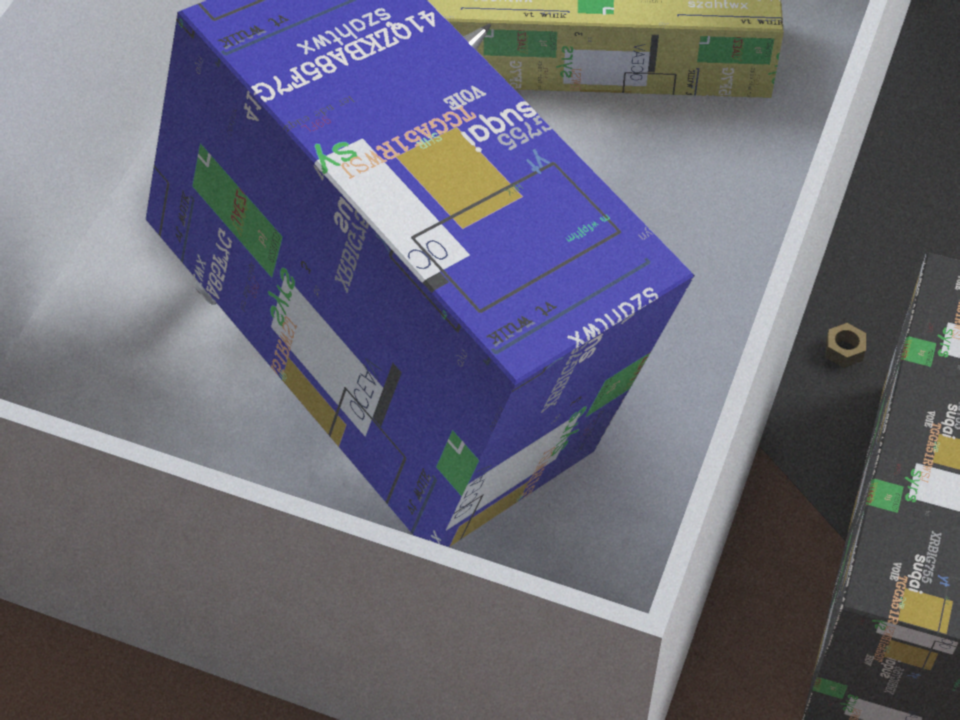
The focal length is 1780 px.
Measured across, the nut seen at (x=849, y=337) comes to 14 millimeters.
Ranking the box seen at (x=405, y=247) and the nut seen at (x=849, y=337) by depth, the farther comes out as the nut.
